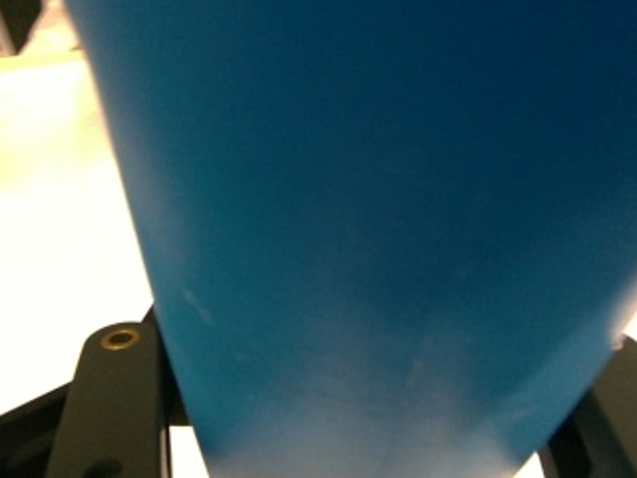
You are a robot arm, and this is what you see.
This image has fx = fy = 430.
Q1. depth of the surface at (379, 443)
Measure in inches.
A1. 2.6

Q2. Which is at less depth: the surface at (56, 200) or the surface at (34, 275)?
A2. surface at (34, 275)

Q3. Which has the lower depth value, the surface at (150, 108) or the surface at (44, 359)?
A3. surface at (150, 108)

